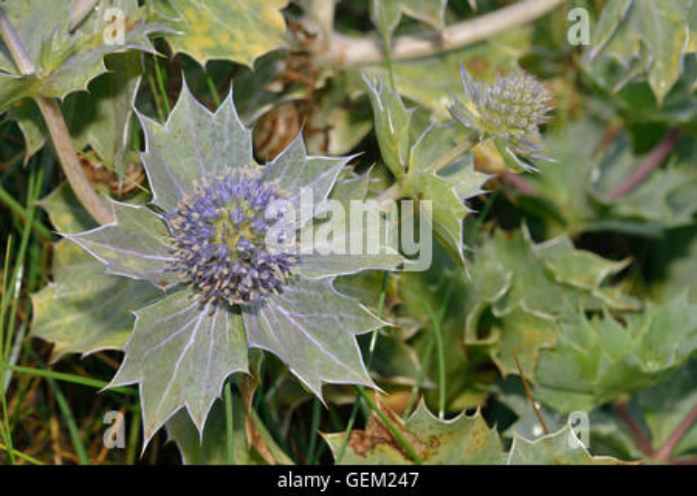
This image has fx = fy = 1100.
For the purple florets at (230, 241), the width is 2.3 centimeters.
